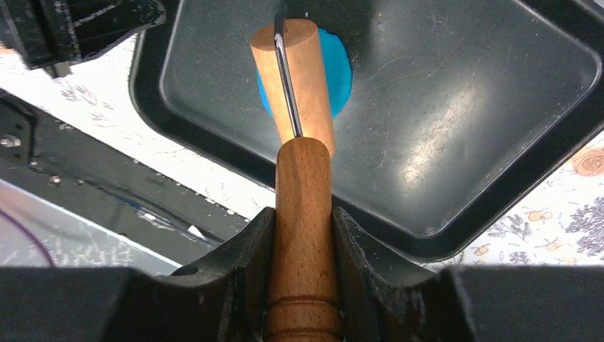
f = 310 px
I want to know how far the spot at 512,43 is from the camera. Roughly is fine. Answer in a sentence.
=> Along the camera's viewing axis, the spot at 512,43 is 0.23 metres out.
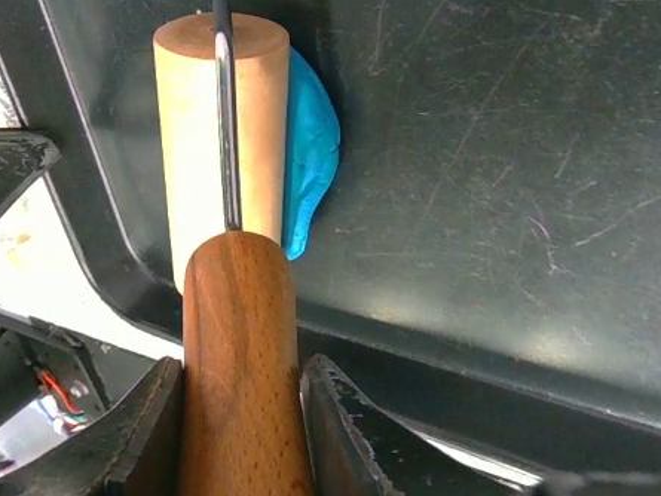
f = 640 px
I want to know how far the spot at 652,115 is from the camera. Roughly is fine. Answer in a sentence.
=> Along the camera's viewing axis, the spot at 652,115 is 0.17 metres out.
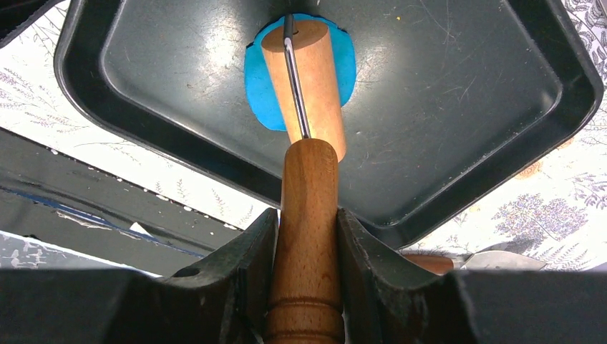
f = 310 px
I want to know how far the spot at 165,204 is from the camera. Roughly is fine. Answer in a sentence.
=> Along the camera's viewing axis, the spot at 165,204 is 0.29 metres out.
